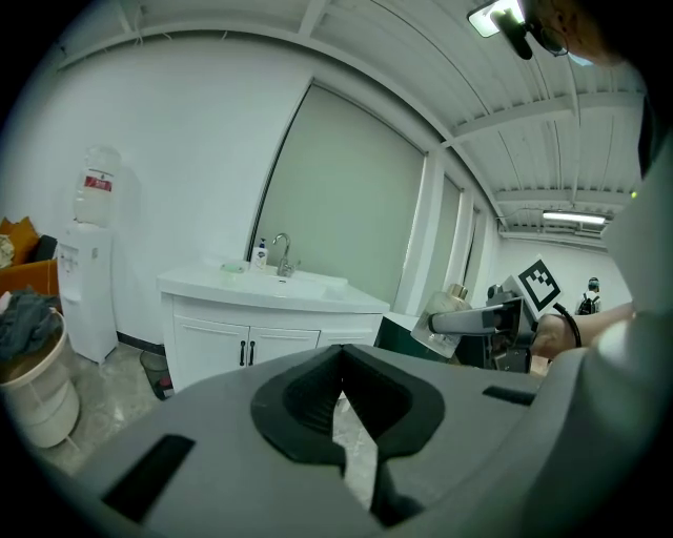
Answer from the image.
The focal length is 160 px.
- what is distance of pixel (370, 127) to the camera
- Looks like 1.33 m.
- Now determine: the sink counter at (262, 286) or pixel (347, 161), which is farther from the camera?
- It's pixel (347, 161).
- Estimate depth: pixel (324, 324).
- The depth is 0.68 m.
- How far into the scene is pixel (462, 179), counting from the camera?
- Somewhere near 1.92 m.
- how far is pixel (370, 127) from the sink counter at (262, 286) in real life
- ~1.83 m
